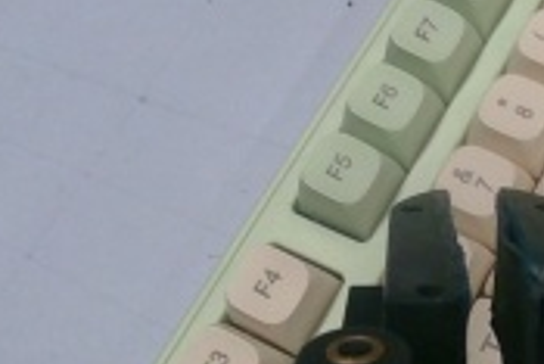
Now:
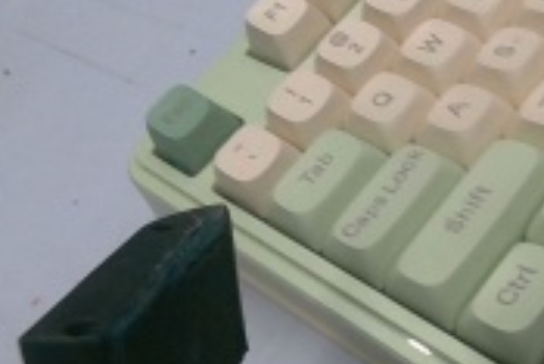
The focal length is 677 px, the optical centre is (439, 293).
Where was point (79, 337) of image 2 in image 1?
on the gripper
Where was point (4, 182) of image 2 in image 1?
out of view
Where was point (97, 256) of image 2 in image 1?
out of view
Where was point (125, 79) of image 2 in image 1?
out of view
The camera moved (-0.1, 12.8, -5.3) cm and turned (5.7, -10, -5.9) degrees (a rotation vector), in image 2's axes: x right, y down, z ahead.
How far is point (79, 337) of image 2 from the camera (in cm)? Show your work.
Match in image 1: it moves with the camera, so can't triangulate
Depth ≈ 7.1 cm
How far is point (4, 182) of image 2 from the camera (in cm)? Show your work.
Match in image 1: out of view, so can't triangulate
Depth ≈ 25.1 cm
